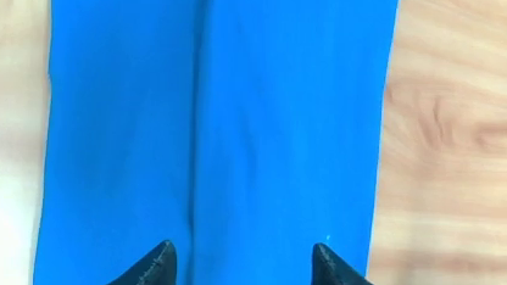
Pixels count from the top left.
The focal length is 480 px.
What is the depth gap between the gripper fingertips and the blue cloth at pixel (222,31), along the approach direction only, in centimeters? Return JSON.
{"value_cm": 13.3}
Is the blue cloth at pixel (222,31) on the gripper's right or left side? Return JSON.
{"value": "left"}
